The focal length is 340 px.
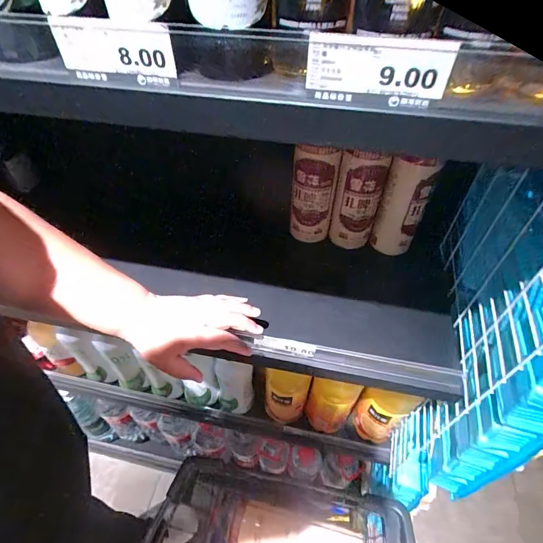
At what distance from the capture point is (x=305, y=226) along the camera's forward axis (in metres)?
0.66

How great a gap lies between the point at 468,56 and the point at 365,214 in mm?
404

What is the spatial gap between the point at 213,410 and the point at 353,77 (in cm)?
76.6

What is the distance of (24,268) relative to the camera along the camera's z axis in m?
0.38

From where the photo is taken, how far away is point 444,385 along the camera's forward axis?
1.578 feet

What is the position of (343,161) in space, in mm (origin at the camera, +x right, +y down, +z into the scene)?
(114, -173, 539)

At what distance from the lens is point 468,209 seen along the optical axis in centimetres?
59.3

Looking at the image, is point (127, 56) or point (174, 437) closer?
point (127, 56)

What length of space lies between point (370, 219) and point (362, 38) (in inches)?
16.99

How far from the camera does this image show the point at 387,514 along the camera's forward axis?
0.51 m

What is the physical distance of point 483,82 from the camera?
23.7 centimetres

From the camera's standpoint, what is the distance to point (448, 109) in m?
0.23

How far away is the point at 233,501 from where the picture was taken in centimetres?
59.2

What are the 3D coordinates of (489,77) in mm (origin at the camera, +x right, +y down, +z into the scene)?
(150, -134, 236)

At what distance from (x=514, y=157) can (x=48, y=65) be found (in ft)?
1.89

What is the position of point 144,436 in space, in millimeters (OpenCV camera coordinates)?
(-422, 545, 1135)

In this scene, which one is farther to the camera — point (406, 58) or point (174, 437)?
point (174, 437)

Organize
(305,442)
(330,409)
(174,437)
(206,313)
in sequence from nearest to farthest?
(206,313), (330,409), (305,442), (174,437)

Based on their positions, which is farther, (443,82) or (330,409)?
(330,409)

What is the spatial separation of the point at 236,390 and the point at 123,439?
640 mm

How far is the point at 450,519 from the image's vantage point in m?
1.11

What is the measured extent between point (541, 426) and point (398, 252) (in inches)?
13.92

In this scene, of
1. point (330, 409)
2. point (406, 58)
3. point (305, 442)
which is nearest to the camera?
point (406, 58)
